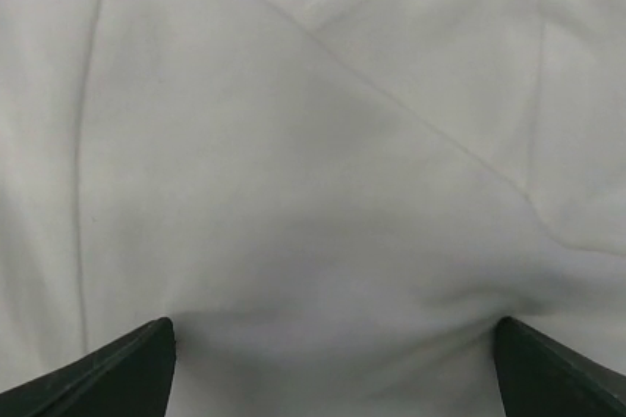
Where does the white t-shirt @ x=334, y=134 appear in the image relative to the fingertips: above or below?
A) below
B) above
B

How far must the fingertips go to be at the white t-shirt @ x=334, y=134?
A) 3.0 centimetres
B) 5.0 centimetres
B

